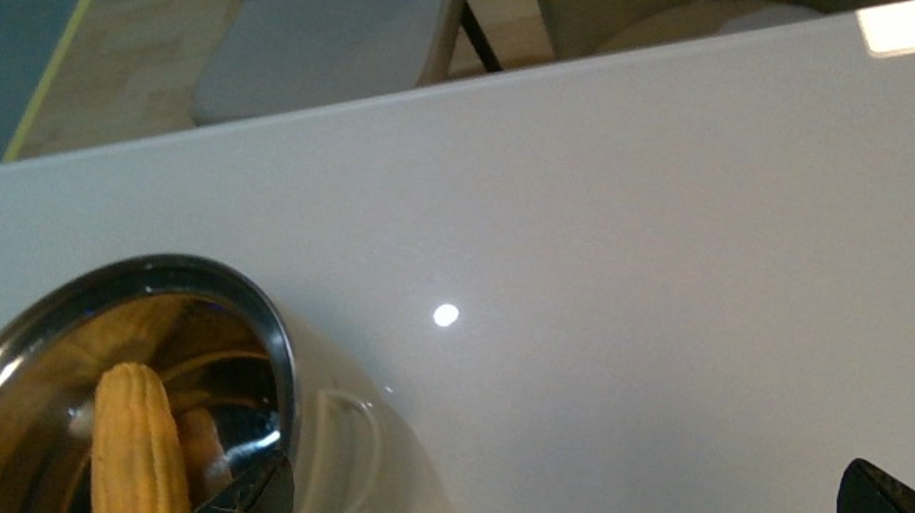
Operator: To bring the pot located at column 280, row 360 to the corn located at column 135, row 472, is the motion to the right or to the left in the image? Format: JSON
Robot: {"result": "left"}
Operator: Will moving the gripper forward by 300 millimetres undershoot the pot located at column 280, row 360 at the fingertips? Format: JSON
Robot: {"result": false}
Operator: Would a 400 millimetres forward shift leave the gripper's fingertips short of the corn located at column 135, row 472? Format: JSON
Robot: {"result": false}
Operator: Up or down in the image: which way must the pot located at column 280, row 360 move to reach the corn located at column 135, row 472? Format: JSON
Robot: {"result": "down"}
